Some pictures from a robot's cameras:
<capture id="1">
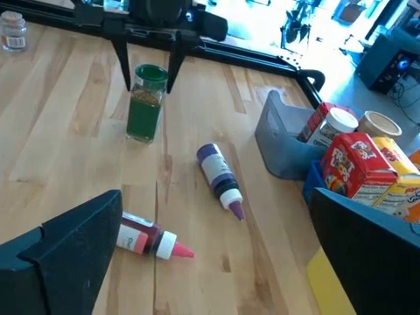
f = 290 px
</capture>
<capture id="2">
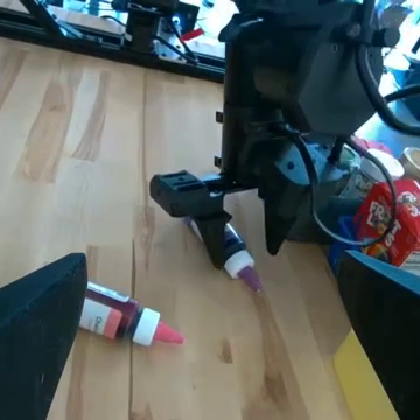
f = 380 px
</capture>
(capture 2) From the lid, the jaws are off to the right as seen in the photo.
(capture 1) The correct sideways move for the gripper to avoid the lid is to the left.
